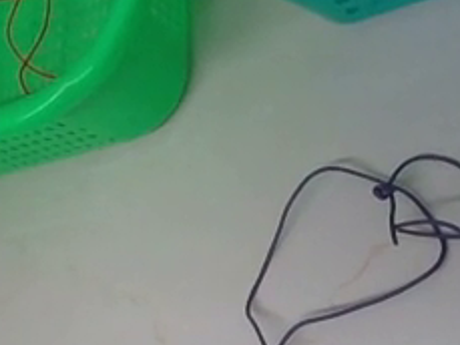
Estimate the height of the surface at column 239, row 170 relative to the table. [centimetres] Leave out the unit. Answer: 0.0
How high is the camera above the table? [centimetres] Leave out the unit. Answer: 30.2
